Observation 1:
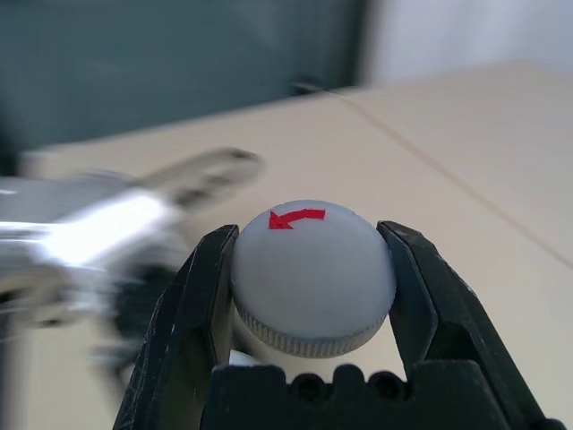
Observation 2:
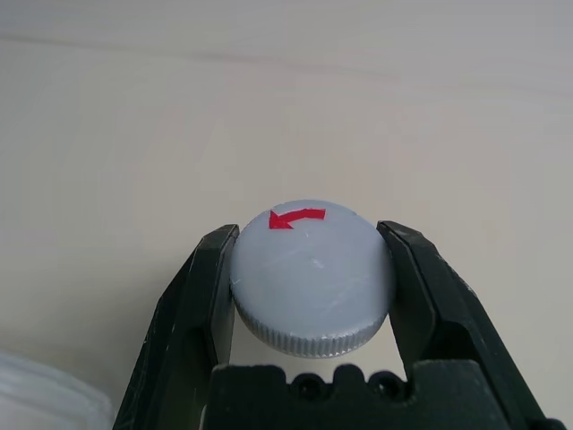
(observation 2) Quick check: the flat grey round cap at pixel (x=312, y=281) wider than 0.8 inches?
Yes.
